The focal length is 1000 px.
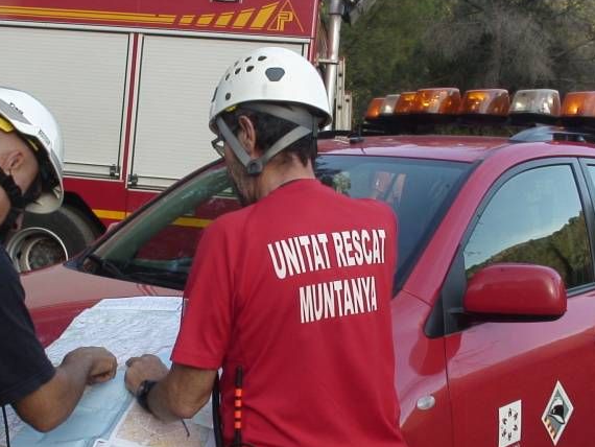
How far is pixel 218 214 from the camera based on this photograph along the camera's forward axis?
3.82m

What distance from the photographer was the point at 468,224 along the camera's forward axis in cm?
311

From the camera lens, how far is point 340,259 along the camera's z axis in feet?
6.70

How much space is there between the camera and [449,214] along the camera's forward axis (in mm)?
3090

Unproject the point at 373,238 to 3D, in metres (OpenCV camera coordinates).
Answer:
(0.16, 0.03, 2.12)

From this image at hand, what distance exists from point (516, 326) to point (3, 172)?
175 centimetres

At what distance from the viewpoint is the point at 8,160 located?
6.79ft

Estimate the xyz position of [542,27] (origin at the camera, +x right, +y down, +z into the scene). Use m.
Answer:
(5.98, -4.78, 24.80)

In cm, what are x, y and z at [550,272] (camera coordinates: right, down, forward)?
(71, 14, 285)

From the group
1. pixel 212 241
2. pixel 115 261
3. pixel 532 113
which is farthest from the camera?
pixel 532 113

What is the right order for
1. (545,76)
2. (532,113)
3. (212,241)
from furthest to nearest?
1. (545,76)
2. (532,113)
3. (212,241)

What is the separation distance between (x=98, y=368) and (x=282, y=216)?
653mm

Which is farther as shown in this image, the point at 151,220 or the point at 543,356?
the point at 151,220

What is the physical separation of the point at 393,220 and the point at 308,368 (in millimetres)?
417

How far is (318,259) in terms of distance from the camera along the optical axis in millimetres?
2011

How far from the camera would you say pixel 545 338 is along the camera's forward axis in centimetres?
324

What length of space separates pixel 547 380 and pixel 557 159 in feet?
2.99

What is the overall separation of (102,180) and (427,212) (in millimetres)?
6117

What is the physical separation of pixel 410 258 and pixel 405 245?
8 centimetres

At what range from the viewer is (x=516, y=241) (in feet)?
11.1

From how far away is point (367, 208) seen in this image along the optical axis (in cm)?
215

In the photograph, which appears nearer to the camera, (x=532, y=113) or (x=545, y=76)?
(x=532, y=113)

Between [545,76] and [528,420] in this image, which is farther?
[545,76]
